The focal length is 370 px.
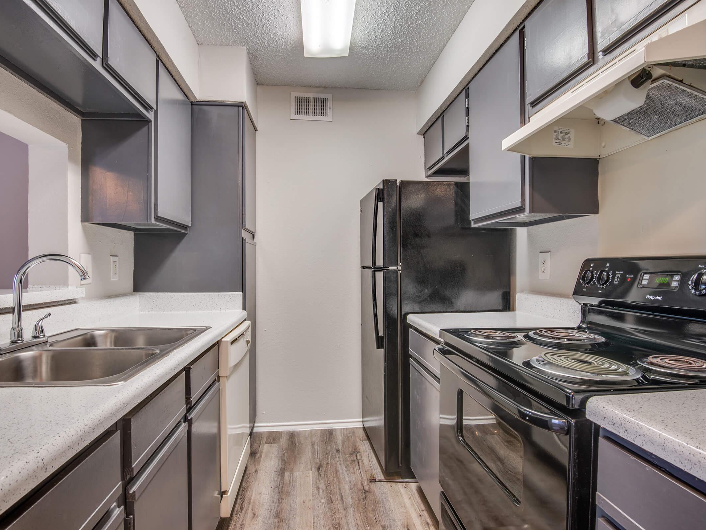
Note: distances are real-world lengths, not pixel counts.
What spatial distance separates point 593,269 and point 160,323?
72.5 inches

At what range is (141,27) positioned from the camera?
1530 millimetres

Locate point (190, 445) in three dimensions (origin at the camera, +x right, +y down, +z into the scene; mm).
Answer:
(-549, 608, 1225)

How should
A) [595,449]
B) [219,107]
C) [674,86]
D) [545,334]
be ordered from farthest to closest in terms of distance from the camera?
[219,107] → [545,334] → [674,86] → [595,449]

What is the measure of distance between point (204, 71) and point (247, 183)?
0.70 metres

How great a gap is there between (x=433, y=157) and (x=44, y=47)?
2106mm

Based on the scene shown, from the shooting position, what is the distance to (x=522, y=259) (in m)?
2.06

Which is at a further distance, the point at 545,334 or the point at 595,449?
the point at 545,334

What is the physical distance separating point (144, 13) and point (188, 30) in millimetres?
636

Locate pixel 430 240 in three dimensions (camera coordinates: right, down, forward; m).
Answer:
(0.42, -0.13, 2.01)

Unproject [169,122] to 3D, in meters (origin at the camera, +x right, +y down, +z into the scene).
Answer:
(-0.93, -0.73, 1.85)

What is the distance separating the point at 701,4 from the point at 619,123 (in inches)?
14.4

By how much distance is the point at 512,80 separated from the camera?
1.55 metres

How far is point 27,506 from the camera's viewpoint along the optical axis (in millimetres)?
510

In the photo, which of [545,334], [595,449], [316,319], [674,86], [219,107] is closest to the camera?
[595,449]

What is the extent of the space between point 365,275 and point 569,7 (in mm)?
1657

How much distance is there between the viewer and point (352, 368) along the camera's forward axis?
8.99 feet

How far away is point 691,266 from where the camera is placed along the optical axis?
1060 mm

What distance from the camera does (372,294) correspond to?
2.13 metres

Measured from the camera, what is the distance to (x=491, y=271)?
81.8 inches

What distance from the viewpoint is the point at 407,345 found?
6.60ft

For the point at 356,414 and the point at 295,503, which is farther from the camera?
the point at 356,414

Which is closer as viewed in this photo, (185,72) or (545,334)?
(545,334)
